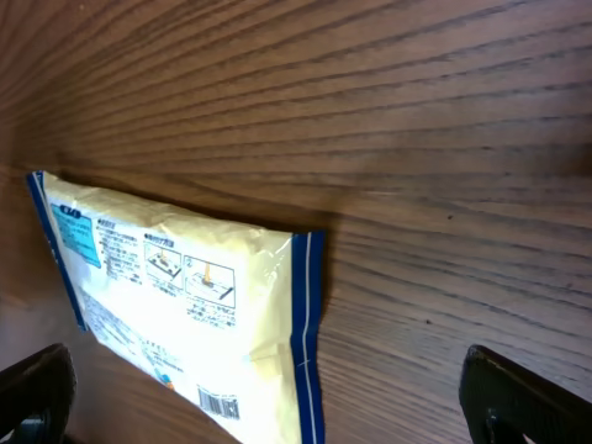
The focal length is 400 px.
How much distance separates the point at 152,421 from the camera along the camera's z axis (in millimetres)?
335

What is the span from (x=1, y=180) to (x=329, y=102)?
35.8 cm

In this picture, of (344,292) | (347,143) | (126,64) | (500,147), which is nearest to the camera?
(500,147)

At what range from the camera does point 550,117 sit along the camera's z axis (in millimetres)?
125

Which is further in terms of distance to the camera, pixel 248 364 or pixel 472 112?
pixel 248 364

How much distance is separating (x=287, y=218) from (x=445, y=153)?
7.6 centimetres

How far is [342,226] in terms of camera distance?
0.574 feet

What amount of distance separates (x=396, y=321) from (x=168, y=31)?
17.5 cm

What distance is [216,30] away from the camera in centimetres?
17.9

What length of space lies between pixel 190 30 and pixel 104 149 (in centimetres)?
11.0

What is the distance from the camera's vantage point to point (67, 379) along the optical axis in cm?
8.9

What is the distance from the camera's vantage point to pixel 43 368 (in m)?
0.08

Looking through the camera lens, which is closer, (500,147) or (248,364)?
(500,147)

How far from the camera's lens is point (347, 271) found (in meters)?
0.18

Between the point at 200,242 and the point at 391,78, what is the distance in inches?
4.21

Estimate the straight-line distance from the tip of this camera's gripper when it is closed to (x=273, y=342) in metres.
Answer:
0.10

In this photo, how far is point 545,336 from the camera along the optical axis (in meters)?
0.14

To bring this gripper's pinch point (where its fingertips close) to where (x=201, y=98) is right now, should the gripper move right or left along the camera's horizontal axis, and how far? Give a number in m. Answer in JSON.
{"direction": "left", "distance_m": 0.039}

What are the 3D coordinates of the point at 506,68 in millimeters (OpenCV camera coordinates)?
(64, -47, 127)

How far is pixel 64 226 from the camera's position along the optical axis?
260mm

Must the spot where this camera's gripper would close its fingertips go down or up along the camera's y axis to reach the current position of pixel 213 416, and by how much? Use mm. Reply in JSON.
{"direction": "down", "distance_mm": 79}

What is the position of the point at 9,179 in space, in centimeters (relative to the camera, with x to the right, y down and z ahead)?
(-26.8, -4.0, 35.1)

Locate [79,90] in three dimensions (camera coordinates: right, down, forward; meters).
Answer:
(-0.141, -0.086, 0.249)

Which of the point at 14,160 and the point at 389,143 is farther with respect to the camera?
the point at 14,160

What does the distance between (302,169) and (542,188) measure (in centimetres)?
8.8

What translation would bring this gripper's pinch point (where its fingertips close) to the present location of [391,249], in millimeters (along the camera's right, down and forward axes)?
(46, -23, 71)

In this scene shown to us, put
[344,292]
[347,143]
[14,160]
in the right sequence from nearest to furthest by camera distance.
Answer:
[347,143]
[344,292]
[14,160]
